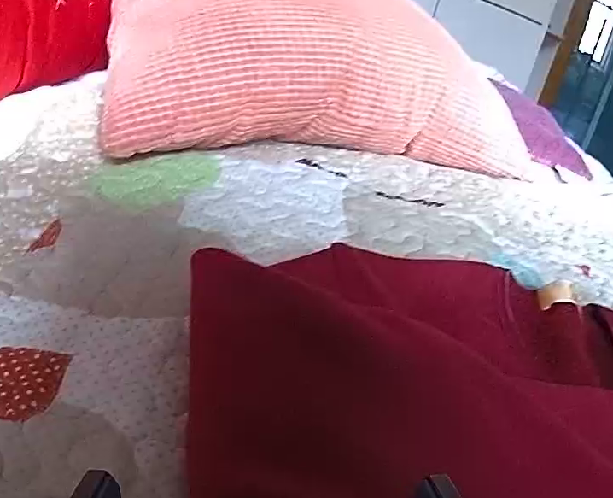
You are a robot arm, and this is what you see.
pixel 128,458 z-depth (cm)	16.5
nearer to lens (pixel 330,267 / pixel 108,334)	pixel 108,334
camera depth of pixel 563,467 (cm)	18.5
shallower of pixel 117,301 and pixel 78,474	pixel 78,474
pixel 109,70 depth value (cm)	36.0
